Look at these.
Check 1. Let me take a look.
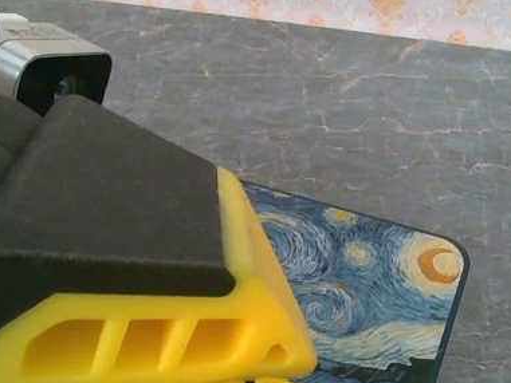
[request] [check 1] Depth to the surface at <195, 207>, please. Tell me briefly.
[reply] Depth: 85 mm.
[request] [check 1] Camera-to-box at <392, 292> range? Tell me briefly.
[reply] Approximately 238 mm.
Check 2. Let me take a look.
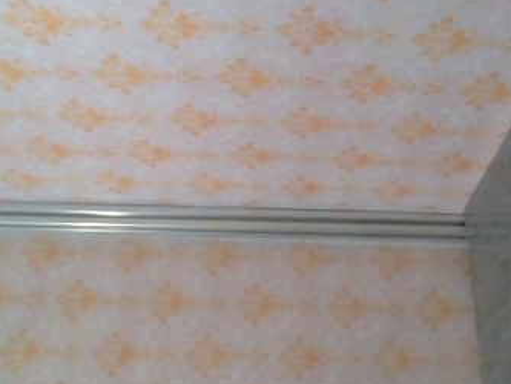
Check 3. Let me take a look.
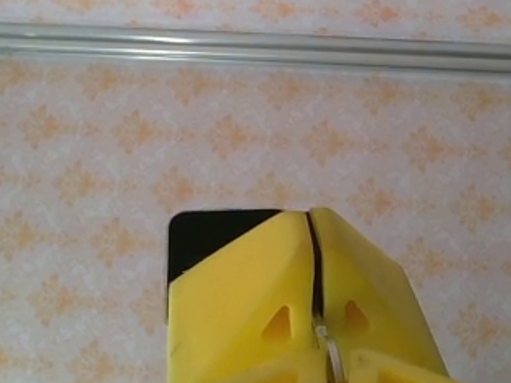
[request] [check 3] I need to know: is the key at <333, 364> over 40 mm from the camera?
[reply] Yep
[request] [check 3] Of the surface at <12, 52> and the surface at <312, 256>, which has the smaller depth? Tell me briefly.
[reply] The surface at <312, 256>, by the look of it.
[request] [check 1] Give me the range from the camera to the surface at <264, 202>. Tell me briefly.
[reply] Approximately 284 mm.
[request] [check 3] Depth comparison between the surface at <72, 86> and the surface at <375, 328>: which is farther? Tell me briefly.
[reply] The surface at <72, 86> is the farther one.
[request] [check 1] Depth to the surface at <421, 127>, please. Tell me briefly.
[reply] It's 417 mm away.
